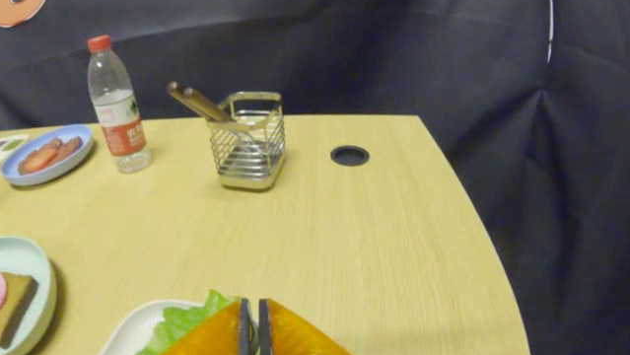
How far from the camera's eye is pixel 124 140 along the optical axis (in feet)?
1.332

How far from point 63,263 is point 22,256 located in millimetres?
68

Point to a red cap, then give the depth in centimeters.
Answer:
[101, 44], 31.8 centimeters

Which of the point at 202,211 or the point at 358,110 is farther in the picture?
the point at 358,110

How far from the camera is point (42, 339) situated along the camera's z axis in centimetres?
17.0

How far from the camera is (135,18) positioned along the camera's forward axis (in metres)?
0.559

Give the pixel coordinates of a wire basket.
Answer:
(247, 145)

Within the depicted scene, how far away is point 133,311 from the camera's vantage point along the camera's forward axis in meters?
0.222

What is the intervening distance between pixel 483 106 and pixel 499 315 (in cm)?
62.8

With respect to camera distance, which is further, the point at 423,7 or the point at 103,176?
the point at 423,7

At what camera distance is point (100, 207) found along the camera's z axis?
36.0 centimetres

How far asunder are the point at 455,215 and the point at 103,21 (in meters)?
0.855

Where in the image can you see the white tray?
(122, 345)

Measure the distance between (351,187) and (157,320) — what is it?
296 millimetres

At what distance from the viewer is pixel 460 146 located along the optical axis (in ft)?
2.508

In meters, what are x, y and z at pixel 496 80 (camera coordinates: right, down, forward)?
(0.455, -0.258, 0.646)

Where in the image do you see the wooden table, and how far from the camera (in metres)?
(371, 248), 0.320 metres

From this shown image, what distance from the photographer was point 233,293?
0.262 metres

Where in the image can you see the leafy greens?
(183, 322)

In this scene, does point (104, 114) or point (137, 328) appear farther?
point (104, 114)

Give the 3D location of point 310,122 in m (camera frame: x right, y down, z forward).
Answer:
(-0.008, -0.119, 0.596)

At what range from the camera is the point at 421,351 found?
206mm
